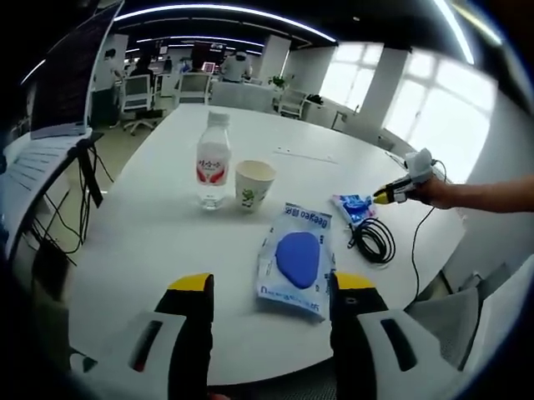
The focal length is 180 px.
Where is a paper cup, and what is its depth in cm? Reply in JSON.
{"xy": [251, 187], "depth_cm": 29.5}
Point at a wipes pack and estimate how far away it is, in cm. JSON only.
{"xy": [295, 258], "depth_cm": 26.6}
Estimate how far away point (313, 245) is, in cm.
29.8
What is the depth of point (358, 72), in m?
2.71
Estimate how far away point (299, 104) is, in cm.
303.8
